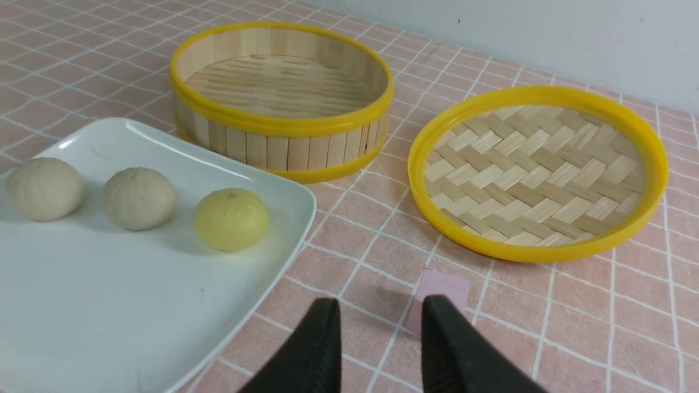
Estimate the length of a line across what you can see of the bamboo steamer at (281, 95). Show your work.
True size ≈ 22.4 cm
Endpoints: (172, 59), (387, 130)
Size in the image = √((387 - 172)² + (130 - 59)²) = 226 px
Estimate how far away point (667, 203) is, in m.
0.510
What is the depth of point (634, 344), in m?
0.367
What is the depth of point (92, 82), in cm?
56.2
